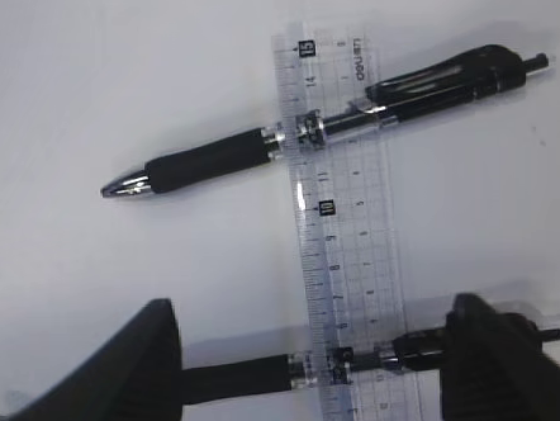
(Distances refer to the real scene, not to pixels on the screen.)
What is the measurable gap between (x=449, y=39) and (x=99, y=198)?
125 mm

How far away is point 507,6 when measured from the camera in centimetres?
19.6

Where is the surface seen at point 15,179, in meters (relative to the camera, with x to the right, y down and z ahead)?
(-0.085, -0.010, 0.208)

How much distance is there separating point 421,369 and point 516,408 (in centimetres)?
13.4

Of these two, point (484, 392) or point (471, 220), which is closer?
point (484, 392)

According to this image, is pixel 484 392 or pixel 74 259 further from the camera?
pixel 74 259

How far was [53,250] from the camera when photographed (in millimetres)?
212

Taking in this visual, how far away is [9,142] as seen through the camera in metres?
0.20

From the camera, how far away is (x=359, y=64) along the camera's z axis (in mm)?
198

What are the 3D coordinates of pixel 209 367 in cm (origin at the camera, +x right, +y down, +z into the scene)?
(-2.4, 5.3, 21.5)

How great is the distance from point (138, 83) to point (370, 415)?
13.9 cm

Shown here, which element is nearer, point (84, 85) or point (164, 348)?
point (164, 348)

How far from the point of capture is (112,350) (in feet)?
0.32

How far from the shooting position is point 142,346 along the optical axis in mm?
98

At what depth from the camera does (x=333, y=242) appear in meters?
0.21

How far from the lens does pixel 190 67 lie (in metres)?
0.20

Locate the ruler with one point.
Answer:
(338, 272)

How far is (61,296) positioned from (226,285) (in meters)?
0.06
